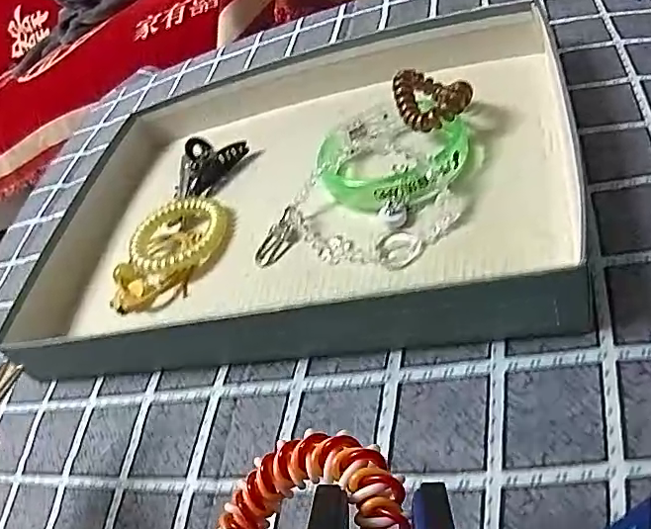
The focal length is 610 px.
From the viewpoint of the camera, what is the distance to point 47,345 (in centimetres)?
27.4

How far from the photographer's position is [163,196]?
1.257 feet

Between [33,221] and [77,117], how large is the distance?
34.74 inches

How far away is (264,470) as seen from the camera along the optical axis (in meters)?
0.133

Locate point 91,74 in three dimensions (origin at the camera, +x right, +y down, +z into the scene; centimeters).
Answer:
(-49.6, -41.3, 118.6)

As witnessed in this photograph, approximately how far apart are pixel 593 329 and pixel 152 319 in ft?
0.684

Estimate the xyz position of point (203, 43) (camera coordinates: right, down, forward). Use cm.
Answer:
(-22.9, -41.5, 106.8)

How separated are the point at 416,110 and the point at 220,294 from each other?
131 millimetres

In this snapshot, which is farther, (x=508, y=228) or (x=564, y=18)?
(x=564, y=18)

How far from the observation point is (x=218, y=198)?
34.9 centimetres

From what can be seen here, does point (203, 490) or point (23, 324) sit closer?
point (203, 490)

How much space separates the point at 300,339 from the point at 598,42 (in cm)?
25.5

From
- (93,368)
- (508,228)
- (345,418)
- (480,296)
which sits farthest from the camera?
(93,368)

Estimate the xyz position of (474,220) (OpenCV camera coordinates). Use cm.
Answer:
(6.4, -2.0, 25.8)

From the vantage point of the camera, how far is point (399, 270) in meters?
0.254

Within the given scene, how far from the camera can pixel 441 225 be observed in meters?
0.261

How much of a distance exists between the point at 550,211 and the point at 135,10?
47.85 inches

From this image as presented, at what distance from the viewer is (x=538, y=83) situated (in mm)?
311

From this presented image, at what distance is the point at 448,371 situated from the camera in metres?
0.213

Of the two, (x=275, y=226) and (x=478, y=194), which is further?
(x=275, y=226)

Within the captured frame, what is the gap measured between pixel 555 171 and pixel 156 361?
19.9 cm

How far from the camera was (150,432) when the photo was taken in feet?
0.828

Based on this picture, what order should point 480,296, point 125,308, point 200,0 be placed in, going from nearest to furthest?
1. point 480,296
2. point 125,308
3. point 200,0
